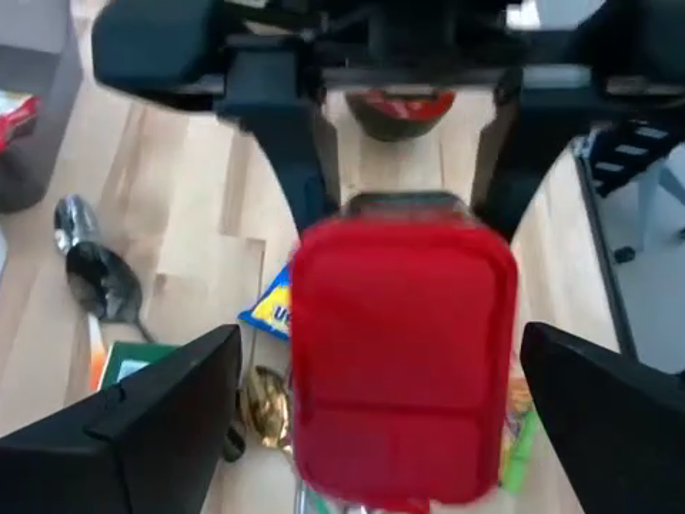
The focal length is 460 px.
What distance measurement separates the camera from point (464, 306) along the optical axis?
0.094 meters

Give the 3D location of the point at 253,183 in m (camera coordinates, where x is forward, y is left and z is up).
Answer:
(0.444, 0.086, 0.070)

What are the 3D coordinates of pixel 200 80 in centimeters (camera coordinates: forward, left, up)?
(13.3, 4.1, 5.1)

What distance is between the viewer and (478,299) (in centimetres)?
9.3

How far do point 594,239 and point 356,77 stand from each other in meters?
0.473

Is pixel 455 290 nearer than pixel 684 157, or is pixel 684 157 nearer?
pixel 455 290

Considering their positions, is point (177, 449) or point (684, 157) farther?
point (684, 157)

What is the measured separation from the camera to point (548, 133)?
0.128m

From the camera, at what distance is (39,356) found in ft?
1.103

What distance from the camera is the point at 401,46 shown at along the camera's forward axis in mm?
130

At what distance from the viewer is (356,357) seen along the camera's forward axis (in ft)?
0.328

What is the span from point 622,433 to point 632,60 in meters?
0.094

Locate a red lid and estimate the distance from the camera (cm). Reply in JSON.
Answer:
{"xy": [403, 356], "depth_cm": 9.8}

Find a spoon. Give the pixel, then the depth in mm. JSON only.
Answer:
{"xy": [96, 271], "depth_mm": 346}

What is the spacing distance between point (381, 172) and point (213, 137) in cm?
17.4

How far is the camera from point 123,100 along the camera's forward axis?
17.64 inches

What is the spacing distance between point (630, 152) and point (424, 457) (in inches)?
30.59

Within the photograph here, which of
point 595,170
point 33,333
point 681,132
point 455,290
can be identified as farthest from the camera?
point 595,170

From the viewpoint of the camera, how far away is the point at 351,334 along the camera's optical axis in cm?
9.9
